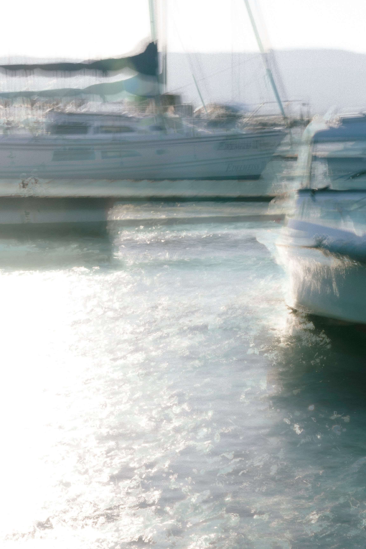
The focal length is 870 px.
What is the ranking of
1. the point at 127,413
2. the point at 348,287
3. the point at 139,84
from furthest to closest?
the point at 139,84 > the point at 348,287 > the point at 127,413

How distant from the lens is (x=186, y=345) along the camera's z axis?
10.9 meters

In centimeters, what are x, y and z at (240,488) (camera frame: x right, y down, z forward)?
(43, 157, 648)

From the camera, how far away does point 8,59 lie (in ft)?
130

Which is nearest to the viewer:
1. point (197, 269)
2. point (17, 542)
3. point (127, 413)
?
point (17, 542)

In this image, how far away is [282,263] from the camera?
470 inches

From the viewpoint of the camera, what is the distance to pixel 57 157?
111 ft

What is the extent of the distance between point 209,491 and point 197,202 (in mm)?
20511

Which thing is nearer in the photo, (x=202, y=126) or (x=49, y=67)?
(x=49, y=67)

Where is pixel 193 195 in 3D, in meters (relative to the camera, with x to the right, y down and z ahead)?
(0.34, -2.46, 27.22)

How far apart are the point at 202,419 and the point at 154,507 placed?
6.58 feet

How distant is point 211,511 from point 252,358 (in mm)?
4253

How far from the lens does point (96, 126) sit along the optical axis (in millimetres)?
34807

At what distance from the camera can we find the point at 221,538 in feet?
18.6

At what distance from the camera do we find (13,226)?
74.1 ft

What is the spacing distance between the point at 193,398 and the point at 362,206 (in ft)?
11.7

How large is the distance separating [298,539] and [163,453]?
6.08ft

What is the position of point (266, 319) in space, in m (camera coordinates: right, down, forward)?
(1.17, 0.63, 12.23)

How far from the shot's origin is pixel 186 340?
11.1 metres

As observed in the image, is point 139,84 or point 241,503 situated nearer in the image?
point 241,503

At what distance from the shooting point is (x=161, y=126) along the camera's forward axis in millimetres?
34189

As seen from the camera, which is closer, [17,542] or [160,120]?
[17,542]

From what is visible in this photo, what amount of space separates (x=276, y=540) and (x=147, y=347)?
532cm
